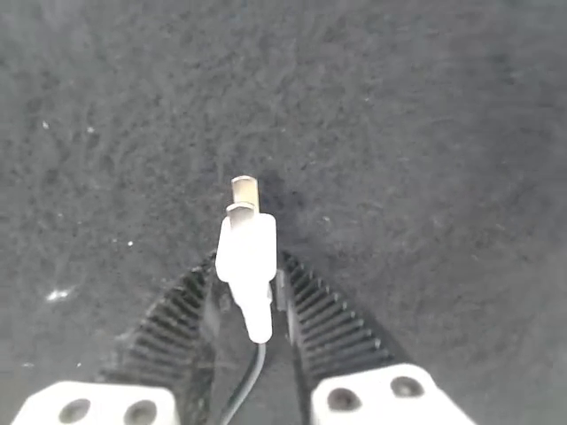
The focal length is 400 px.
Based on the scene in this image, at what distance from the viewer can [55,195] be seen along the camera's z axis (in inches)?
4.39

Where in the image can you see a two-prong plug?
[246,243]

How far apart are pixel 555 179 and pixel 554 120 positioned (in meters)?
0.02

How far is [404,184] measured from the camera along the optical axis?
0.12 m

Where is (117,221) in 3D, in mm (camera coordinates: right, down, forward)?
(-46, 4, 116)

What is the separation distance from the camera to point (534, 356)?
149 mm

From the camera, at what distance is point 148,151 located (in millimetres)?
109

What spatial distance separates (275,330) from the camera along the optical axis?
134mm

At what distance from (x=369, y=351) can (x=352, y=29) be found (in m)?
0.08

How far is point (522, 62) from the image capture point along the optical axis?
0.353ft

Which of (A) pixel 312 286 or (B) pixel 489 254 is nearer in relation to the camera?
(A) pixel 312 286

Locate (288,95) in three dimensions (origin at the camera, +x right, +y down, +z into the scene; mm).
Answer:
(3, -29, 106)

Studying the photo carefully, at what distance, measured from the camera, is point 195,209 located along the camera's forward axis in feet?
0.38

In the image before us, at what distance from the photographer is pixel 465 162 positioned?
11.7cm

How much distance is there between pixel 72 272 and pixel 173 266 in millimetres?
30

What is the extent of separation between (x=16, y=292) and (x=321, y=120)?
104 mm

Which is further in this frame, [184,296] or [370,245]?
[370,245]

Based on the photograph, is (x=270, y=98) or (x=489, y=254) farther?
(x=489, y=254)
